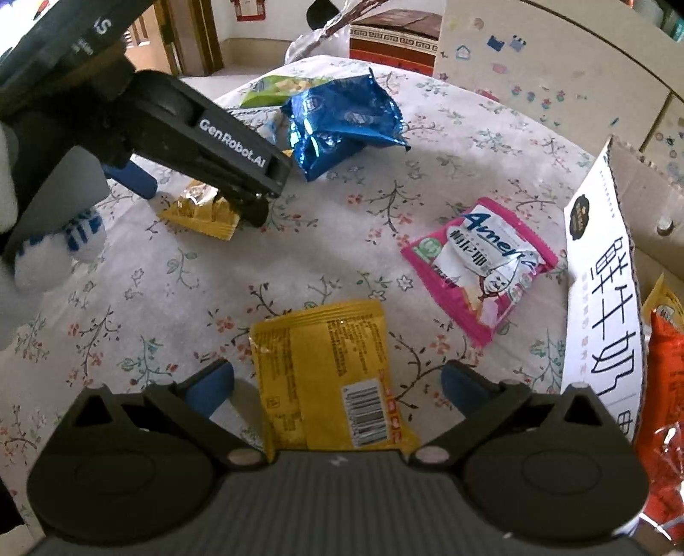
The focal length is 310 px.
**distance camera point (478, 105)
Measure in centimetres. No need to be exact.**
28

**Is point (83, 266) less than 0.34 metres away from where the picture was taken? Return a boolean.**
True

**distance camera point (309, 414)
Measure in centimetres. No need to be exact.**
13

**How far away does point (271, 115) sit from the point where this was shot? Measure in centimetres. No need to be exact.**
24

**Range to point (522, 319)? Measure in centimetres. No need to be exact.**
16

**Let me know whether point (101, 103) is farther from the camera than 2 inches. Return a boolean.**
True

